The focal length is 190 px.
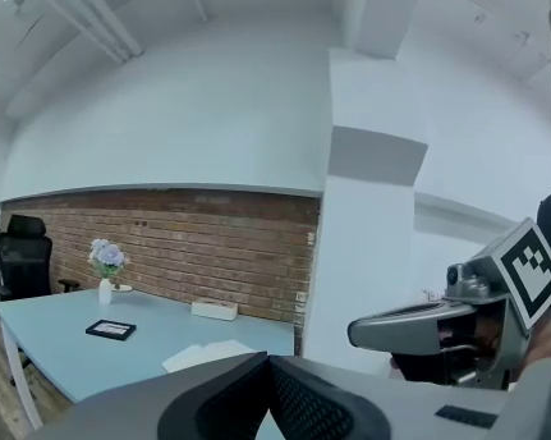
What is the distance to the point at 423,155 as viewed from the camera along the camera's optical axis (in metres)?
0.69

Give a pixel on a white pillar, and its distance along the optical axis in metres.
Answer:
(361, 262), 0.734 metres

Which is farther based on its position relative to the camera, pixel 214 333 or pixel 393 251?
pixel 393 251

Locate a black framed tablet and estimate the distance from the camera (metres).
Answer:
(110,328), 0.470 metres

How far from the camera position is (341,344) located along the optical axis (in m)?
0.67

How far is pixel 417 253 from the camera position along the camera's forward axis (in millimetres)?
864

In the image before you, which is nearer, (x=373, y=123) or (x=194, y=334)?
(x=194, y=334)

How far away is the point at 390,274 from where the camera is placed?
711mm

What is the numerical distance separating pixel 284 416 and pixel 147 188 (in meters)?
1.38

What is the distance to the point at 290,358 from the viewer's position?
89 millimetres

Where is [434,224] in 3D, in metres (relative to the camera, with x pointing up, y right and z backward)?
(0.011, 0.857, -0.885)

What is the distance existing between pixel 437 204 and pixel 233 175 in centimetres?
104.6

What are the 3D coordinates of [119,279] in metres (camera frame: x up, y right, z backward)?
(-0.363, -1.075, -1.049)

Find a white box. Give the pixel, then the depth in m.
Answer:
[214, 308], 0.810 m

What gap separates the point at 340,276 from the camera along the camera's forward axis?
0.73 meters

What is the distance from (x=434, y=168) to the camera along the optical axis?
82.7 cm

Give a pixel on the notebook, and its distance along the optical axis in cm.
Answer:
[209,354], 46.7 cm

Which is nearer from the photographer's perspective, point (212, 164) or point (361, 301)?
point (361, 301)

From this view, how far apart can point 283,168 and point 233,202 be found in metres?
0.34

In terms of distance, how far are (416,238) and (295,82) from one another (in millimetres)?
1060

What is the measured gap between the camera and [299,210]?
100.8 cm
